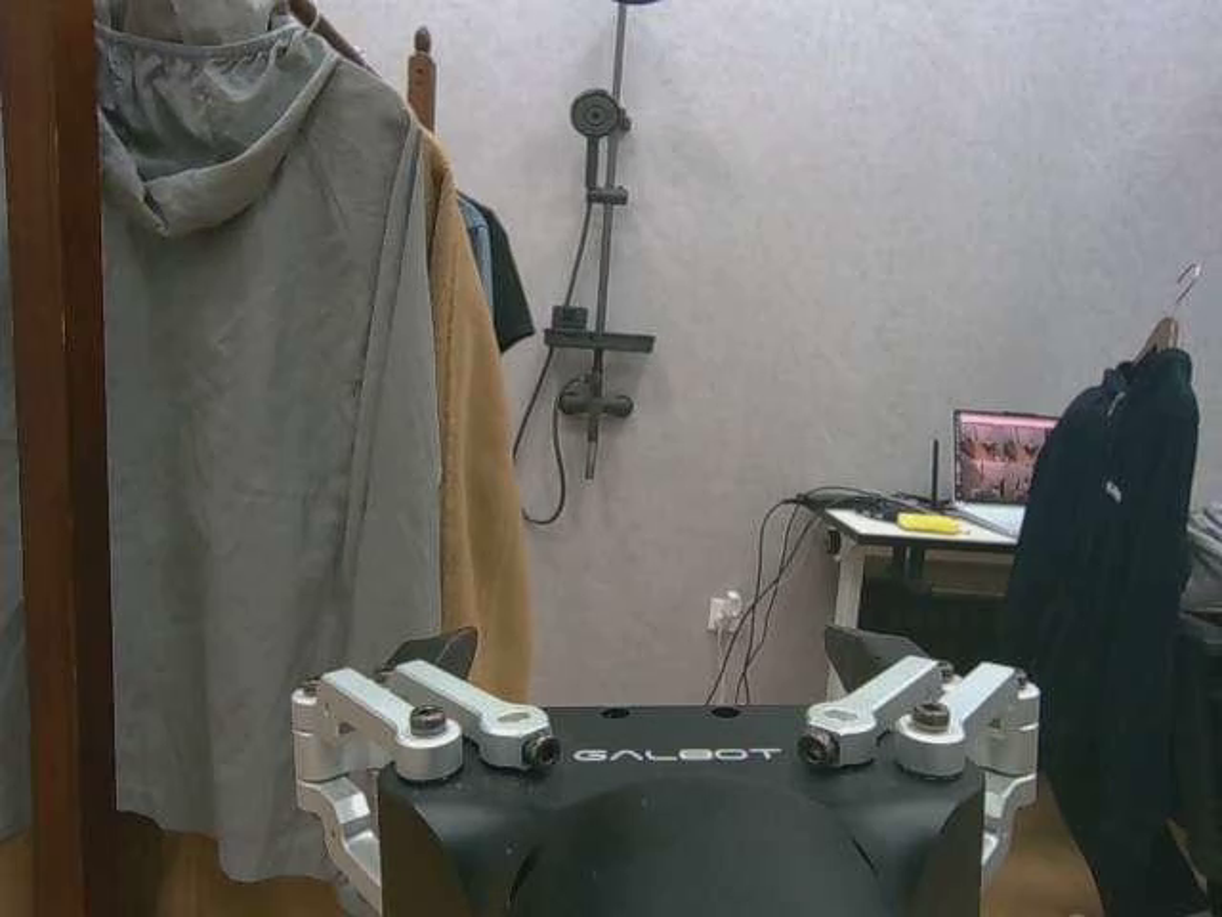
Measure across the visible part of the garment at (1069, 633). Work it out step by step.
True size ≈ 28.3 cm
Edges: (1005, 634), (1175, 633)
Size in the image = √((1175 - 1005)² + (634 - 633)²) = 170 px
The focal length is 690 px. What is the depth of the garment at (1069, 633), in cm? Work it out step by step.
Depth = focal length · true size / size in the image = 690 · 28.3 / 170 = 114.9 cm
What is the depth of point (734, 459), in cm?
181.2
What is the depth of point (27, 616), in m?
0.467
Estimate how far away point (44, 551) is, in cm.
46.3
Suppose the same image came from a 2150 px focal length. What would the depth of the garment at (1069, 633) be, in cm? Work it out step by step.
Depth = focal length · true size / size in the image = 2150 · 28.3 / 170 = 357.9 cm
